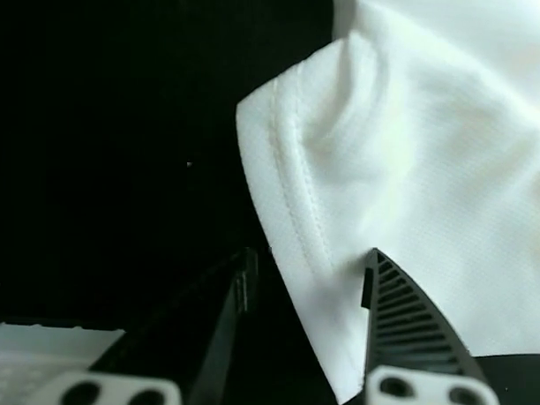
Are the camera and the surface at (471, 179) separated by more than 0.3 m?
nope
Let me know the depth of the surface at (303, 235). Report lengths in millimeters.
137 mm
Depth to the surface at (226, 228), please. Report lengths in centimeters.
14.9 cm
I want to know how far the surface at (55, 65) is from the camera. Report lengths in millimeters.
127 mm
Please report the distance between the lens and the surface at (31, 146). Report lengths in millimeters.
138 mm
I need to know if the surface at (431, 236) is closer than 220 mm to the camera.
yep
